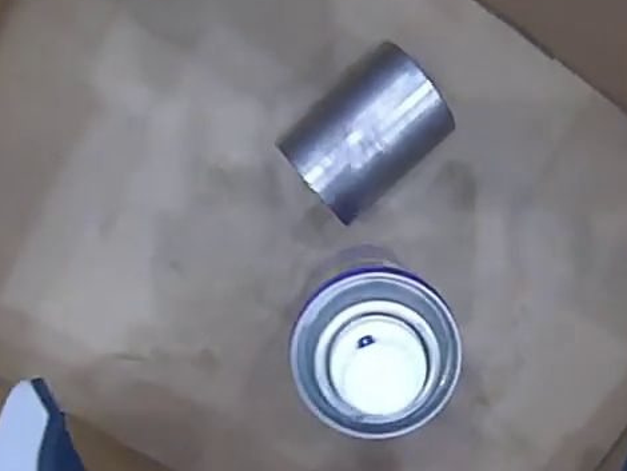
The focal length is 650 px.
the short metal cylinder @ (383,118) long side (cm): 5.5
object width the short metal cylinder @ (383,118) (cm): 3.8
